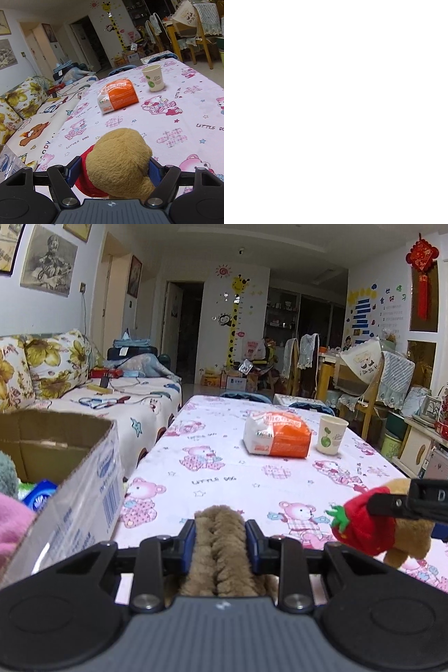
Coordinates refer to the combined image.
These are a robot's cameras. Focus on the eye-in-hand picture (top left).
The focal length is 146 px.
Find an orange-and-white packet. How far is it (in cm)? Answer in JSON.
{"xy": [118, 96], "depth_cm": 35.8}
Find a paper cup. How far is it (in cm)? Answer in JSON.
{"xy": [154, 80], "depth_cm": 36.4}
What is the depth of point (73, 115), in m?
0.481
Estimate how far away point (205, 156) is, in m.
0.159
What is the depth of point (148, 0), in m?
2.782
